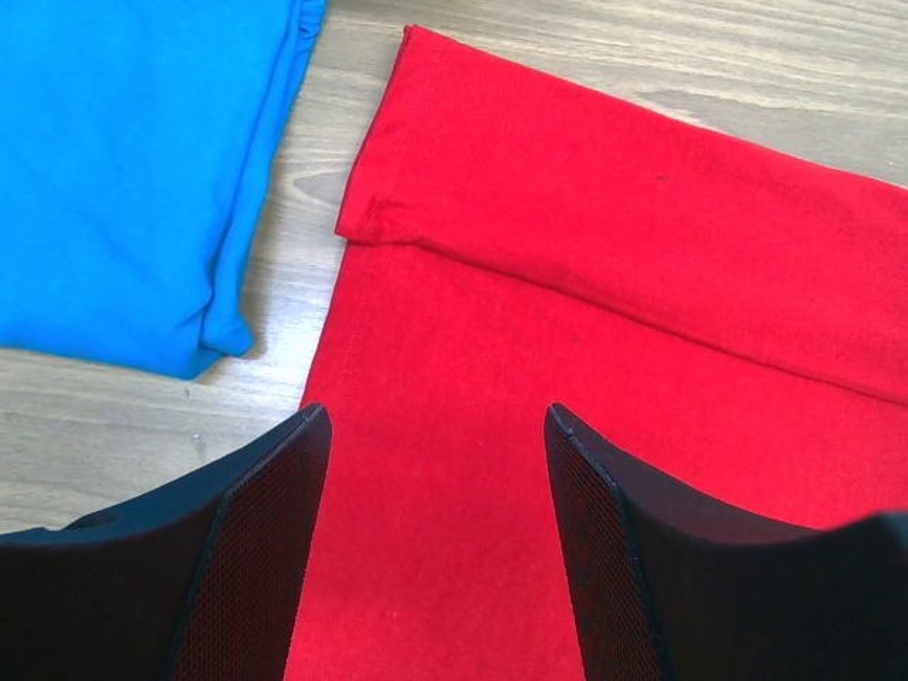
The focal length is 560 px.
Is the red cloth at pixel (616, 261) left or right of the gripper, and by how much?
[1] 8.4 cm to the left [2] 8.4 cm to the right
[2] 8.4 cm to the right
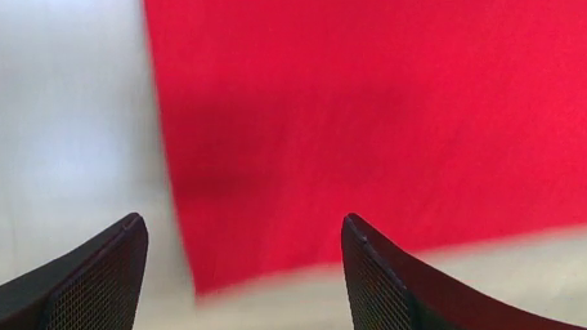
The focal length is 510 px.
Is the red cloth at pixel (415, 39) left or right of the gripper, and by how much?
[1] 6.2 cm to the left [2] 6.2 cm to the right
[2] 6.2 cm to the right
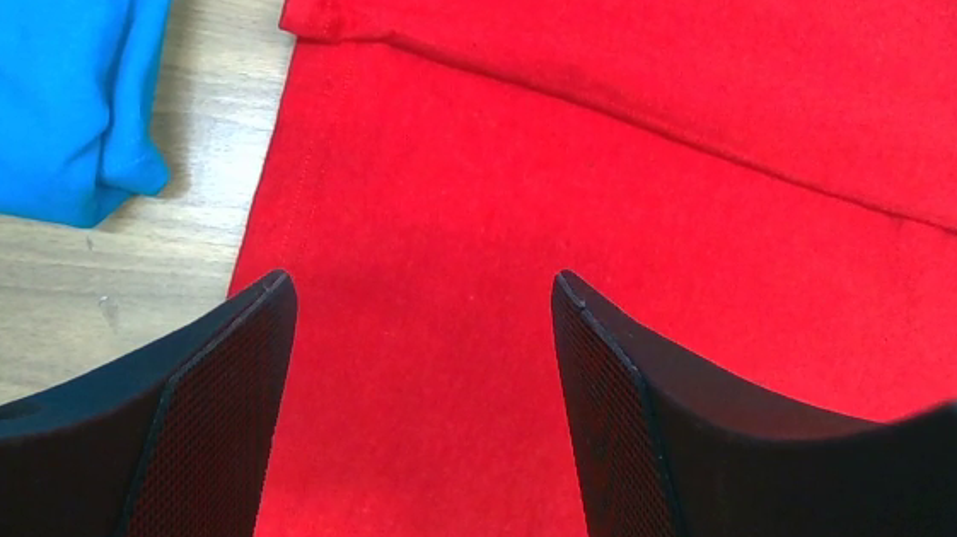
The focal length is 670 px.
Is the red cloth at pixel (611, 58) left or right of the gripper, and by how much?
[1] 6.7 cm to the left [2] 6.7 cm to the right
[2] 6.7 cm to the right
